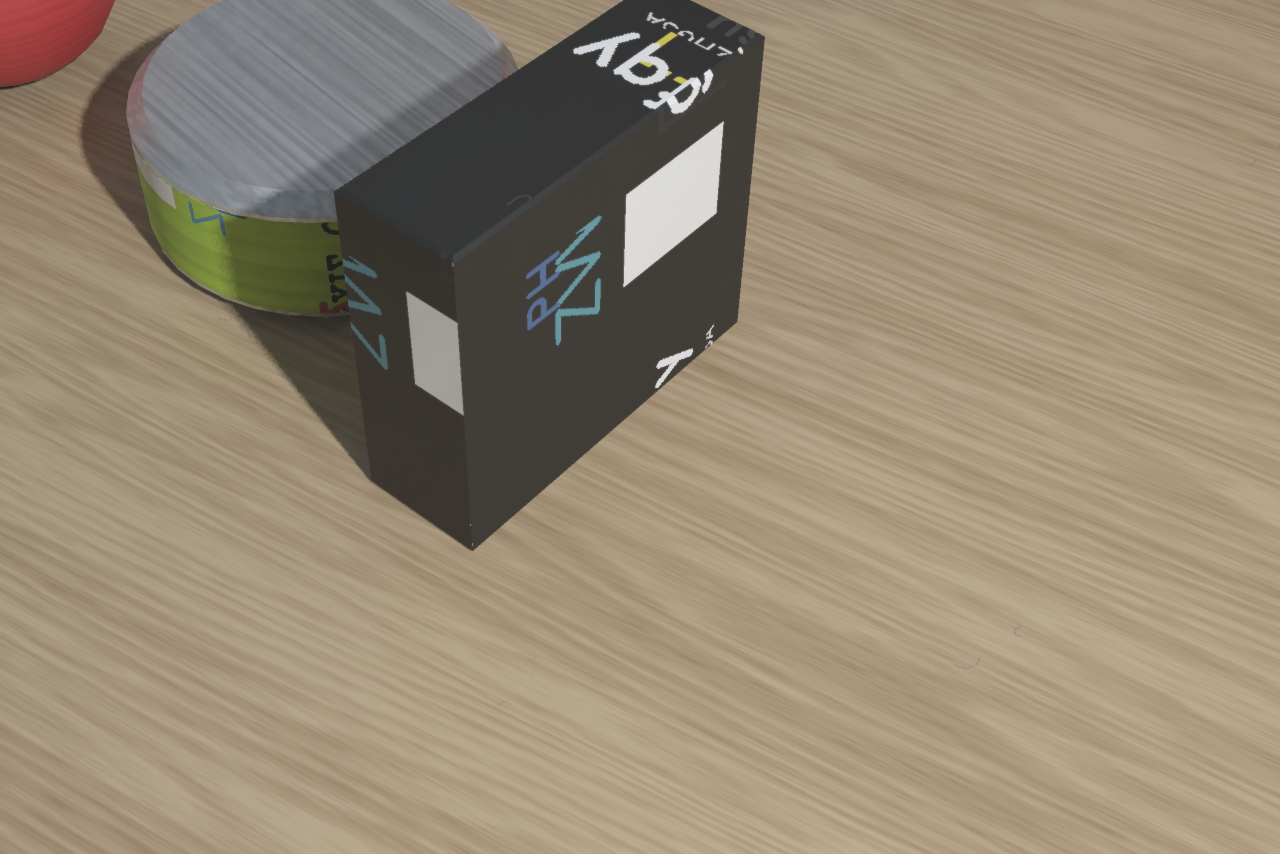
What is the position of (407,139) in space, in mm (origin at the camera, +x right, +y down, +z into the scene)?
(-48, -60, 357)

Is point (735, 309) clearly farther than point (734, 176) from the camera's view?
Yes

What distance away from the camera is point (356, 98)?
1.202 ft

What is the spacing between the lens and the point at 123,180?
40.0 cm

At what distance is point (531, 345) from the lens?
30.7 centimetres

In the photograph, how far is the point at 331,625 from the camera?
316 mm

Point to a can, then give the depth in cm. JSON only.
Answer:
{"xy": [290, 131], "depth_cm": 35.8}

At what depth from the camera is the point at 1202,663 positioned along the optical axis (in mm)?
316

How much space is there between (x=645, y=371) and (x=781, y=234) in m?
0.064

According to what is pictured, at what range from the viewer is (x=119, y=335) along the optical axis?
14.39 inches

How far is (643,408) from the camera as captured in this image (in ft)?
1.166

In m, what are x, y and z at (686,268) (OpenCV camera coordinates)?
(0.009, -0.031, 0.340)

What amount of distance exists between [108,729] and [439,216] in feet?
0.352

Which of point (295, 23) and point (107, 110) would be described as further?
point (107, 110)

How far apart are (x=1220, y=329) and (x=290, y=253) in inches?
7.90

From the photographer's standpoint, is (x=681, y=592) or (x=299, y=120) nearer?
(x=681, y=592)

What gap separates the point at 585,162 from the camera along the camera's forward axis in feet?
0.957

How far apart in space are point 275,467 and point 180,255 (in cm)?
5.9
